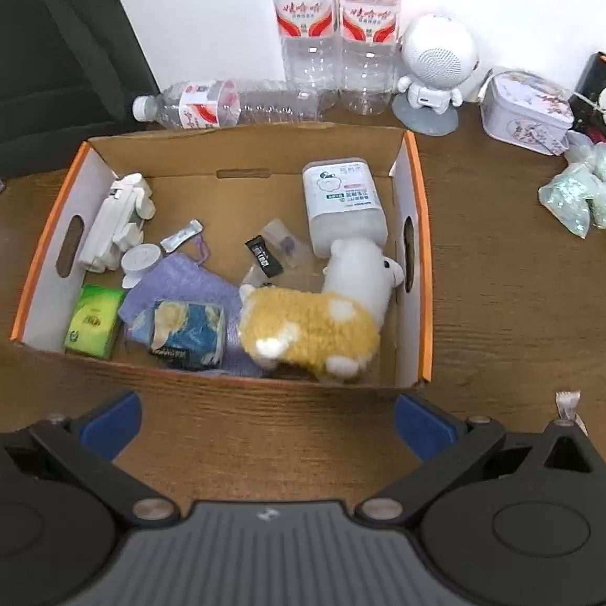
To drag the blue tissue pack near [190, 328] away from the white robot speaker, should I pull it rightward in the picture? -> no
Would a person facing the camera need to reach to their right to get the white folded gadget? -> yes
If I pad the canvas so the white robot speaker ends up centred, which side needs no padding, right or left? -> left
Numbering the items starting from the image's left edge, which gets number 1, the white bottle near [342, 203] or the white folded gadget? -> the white folded gadget
Would the black bag near [17, 45] be cut away before the middle if you cropped the photo bit by bit from its left side? -> yes
